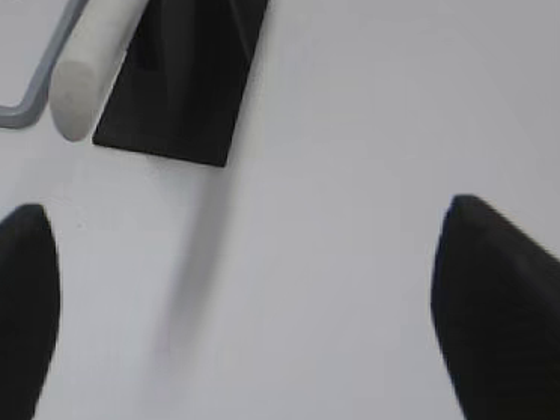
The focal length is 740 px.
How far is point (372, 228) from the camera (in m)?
0.399
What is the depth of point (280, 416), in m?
0.338
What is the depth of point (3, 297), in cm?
9.5
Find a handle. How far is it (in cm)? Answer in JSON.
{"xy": [118, 27], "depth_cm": 28.5}
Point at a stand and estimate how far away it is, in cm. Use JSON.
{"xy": [190, 57], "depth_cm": 42.3}
